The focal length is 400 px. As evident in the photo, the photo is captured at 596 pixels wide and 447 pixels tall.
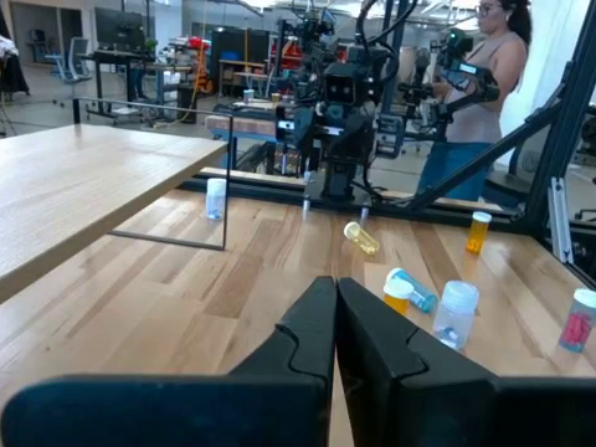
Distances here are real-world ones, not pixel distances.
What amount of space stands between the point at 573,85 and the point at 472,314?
48.4cm

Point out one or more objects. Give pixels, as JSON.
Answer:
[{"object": "person", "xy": [510, 60]}]

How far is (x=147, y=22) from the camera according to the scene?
3.544 m

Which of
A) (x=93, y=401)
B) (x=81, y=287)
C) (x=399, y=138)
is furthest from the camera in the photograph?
(x=399, y=138)

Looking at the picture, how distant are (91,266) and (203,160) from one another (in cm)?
19.7

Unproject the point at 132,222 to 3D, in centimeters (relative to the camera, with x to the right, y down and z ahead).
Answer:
(-24.8, -0.1, 60.4)

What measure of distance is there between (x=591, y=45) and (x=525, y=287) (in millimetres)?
399

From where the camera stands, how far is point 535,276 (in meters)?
0.569

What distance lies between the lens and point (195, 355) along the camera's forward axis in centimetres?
35.2

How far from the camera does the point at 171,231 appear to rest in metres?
0.589

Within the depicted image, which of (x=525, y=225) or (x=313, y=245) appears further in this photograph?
(x=525, y=225)

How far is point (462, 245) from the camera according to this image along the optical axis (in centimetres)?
65.3

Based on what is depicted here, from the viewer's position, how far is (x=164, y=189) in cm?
32.8

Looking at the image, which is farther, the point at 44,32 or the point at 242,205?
the point at 44,32

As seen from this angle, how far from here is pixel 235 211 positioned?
2.273 feet

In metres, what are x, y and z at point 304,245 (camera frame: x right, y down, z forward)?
(0.010, 0.032, 0.592)

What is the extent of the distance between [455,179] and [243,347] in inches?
19.94

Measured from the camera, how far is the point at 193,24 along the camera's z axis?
3582 mm
